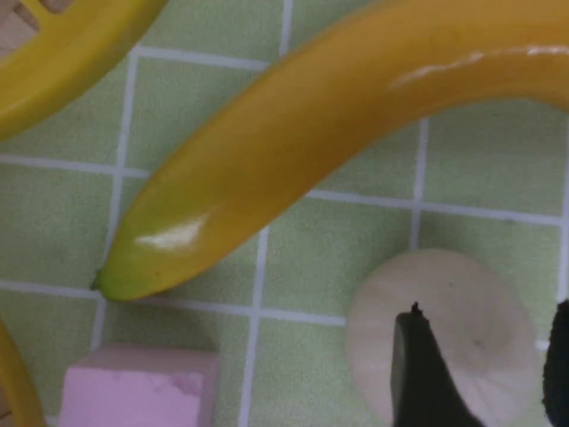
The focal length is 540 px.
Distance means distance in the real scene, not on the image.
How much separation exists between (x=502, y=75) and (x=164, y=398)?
0.405ft

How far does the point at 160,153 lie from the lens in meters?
0.175

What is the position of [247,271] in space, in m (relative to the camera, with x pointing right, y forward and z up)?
(-0.012, 0.173, -0.019)

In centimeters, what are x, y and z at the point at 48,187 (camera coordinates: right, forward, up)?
(-7.6, 17.3, 0.8)

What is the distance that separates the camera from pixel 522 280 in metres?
0.174

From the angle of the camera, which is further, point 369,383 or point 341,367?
point 341,367

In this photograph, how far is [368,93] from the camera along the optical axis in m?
0.146

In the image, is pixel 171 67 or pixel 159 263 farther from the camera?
pixel 171 67

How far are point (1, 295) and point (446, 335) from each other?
0.134 m

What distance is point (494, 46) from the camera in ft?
0.477

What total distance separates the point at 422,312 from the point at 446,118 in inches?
2.90

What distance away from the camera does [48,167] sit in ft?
0.569

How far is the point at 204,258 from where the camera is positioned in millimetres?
150

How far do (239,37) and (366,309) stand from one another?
9.7 cm

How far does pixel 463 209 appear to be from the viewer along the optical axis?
6.94 inches

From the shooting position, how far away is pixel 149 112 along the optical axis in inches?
6.91

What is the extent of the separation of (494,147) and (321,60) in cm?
7.0

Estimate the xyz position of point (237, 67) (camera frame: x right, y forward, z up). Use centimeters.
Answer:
(-1.5, 17.8, 4.8)

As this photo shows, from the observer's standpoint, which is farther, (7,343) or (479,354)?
(7,343)

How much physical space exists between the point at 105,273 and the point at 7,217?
0.154 ft

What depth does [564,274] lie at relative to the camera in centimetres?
17.5
